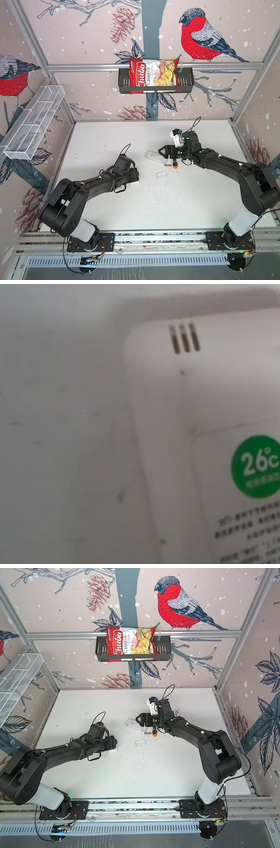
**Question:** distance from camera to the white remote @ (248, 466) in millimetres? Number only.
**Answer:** 93

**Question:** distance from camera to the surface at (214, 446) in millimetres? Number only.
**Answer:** 93

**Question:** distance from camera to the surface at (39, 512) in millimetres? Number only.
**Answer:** 110

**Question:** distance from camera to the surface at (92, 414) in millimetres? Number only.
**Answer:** 110

